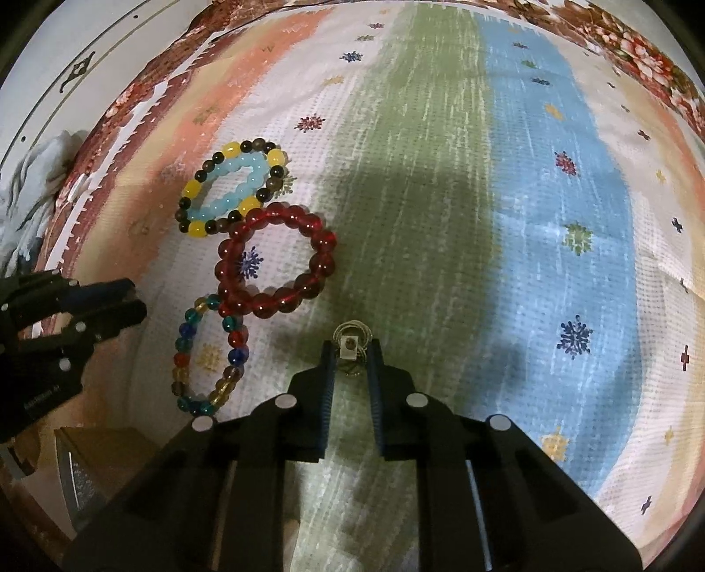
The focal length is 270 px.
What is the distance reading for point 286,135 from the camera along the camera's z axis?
177mm

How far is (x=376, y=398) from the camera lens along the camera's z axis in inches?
3.32

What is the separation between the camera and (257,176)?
16.7cm

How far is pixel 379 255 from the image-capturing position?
137mm

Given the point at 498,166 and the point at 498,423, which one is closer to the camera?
the point at 498,423

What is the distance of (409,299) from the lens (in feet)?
0.419

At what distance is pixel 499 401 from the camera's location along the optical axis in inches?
4.13

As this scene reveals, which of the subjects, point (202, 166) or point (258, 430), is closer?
point (258, 430)

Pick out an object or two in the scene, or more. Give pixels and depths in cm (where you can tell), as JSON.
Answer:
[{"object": "woven tablecloth", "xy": [506, 198], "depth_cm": 13.3}, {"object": "crumpled grey cloth", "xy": [31, 175]}]

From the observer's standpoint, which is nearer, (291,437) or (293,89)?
(291,437)

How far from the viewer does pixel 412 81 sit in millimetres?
176

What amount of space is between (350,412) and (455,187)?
0.436ft

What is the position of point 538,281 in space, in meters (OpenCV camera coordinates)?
(0.097, -0.002, 0.117)

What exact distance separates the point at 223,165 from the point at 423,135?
0.146 m

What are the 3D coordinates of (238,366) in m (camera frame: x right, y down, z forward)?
(-0.060, 0.043, 0.130)

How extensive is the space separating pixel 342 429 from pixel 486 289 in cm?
9.7

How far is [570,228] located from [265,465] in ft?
0.599

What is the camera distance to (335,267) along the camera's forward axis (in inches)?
5.48
